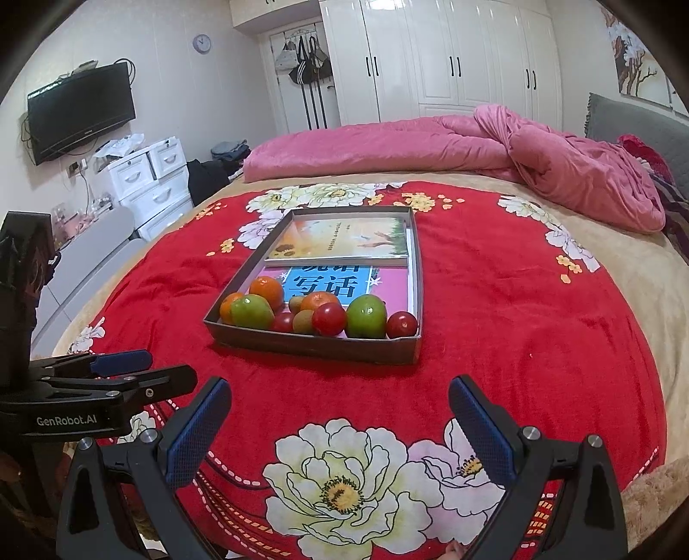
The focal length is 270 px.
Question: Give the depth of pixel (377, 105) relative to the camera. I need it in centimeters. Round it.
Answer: Looks like 206cm.

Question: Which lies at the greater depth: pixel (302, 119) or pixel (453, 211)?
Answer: Pixel (302, 119) is further away.

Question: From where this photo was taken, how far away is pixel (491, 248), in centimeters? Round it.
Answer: About 33cm.

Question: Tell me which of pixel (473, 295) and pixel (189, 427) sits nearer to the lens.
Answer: Pixel (189, 427) is closer.

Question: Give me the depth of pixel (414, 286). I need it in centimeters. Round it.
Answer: Close to 30cm.

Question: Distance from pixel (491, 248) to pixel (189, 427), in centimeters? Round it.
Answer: Roughly 39cm in a straight line.

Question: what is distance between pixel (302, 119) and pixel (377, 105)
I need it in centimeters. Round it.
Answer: I'd say 120cm.

